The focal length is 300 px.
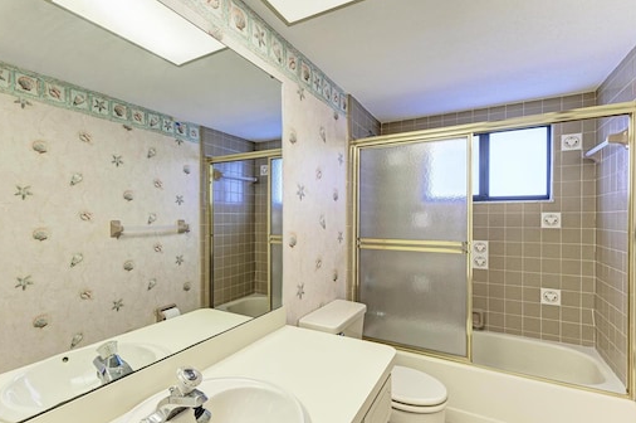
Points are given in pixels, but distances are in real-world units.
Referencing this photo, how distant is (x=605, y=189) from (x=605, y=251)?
41 cm

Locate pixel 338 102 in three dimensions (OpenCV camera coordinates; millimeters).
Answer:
(143, -780, 2184)

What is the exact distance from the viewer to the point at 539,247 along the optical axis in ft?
7.79

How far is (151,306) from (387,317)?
1.65 meters

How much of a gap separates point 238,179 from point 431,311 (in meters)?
1.52

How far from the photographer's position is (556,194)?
234 centimetres

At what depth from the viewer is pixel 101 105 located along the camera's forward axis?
787mm

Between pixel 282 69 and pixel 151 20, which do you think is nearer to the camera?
pixel 151 20

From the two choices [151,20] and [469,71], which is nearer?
[151,20]

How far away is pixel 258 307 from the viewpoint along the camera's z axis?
134cm

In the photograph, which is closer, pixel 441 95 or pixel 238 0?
pixel 238 0

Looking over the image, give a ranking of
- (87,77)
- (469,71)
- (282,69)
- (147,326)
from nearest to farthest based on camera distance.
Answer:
(87,77) < (147,326) < (282,69) < (469,71)

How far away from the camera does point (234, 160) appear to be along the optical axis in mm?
1272

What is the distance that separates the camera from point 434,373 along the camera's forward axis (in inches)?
75.5

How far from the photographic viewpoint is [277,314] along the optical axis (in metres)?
1.44

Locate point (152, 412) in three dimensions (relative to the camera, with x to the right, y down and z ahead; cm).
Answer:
(-41, 50, 72)

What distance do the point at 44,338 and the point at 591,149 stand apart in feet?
10.2

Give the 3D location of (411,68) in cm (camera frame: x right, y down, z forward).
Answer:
(57, -88, 190)

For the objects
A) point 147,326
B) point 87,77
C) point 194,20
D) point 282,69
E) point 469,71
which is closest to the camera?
point 87,77

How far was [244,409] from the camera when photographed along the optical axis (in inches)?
33.5

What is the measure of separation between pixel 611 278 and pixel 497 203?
32.7 inches

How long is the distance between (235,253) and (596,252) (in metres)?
2.51

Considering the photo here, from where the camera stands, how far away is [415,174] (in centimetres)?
205
